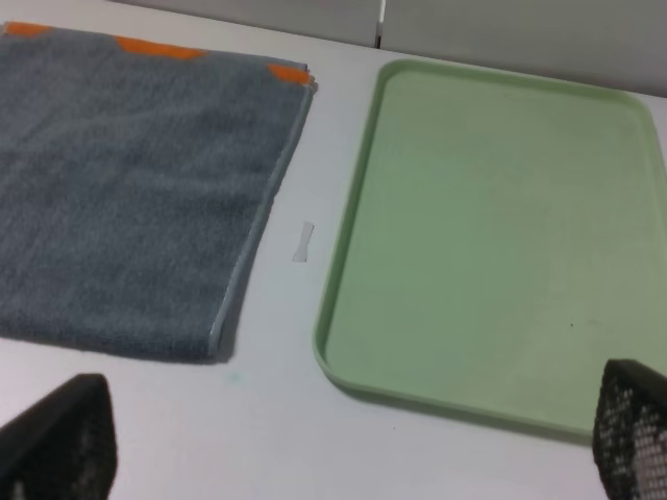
(1) what depth is the tray at (490,240) at
Roughly is fine.
Solution: Roughly 491 mm.
(2) Next, the distance between the tray at (490,240) and the point at (224,407). Roughly is fine.
Solution: Somewhere around 237 mm.
(3) which is nearer, the point at (537,140) or the point at (214,224)
Solution: The point at (214,224) is closer to the camera.
(4) Depth estimate for the point at (224,407), please. Roughly is fine.
Solution: Roughly 392 mm from the viewpoint.
